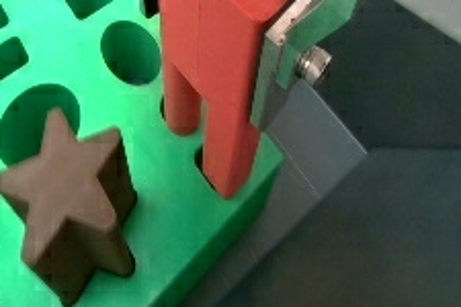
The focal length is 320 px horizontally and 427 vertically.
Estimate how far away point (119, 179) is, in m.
0.153
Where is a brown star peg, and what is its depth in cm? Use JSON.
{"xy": [74, 199], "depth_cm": 12.8}
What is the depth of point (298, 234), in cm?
21.4
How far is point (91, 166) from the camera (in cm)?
13.5
